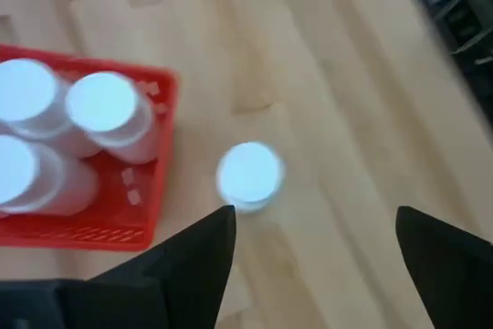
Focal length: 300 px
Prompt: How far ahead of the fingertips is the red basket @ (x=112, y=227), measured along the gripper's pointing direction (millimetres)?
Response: 89 mm

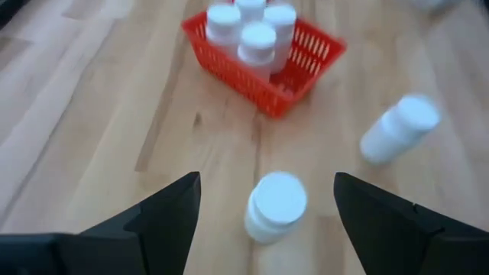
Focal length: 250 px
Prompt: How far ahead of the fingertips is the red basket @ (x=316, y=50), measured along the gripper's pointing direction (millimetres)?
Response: 211 mm

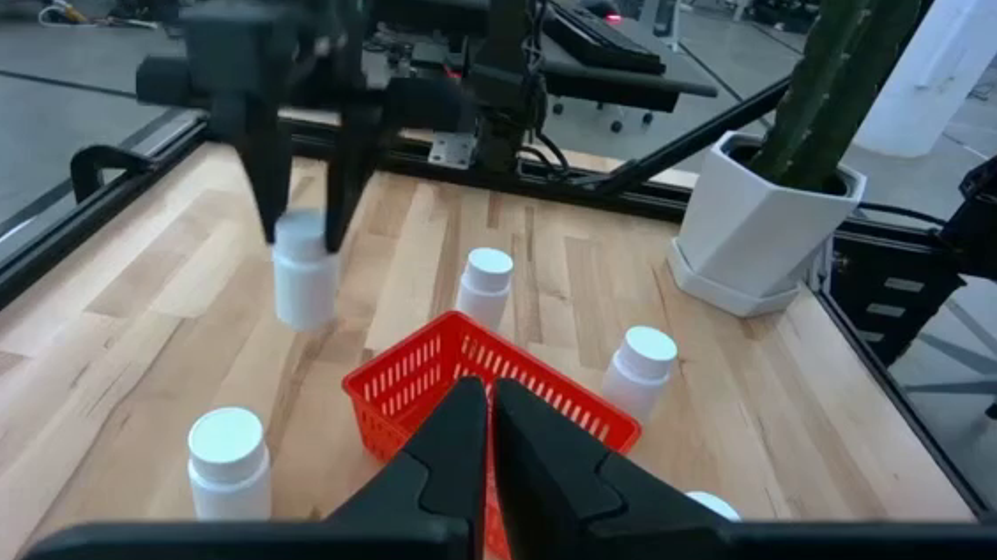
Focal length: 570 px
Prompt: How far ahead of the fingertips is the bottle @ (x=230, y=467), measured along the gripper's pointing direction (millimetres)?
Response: 134 mm

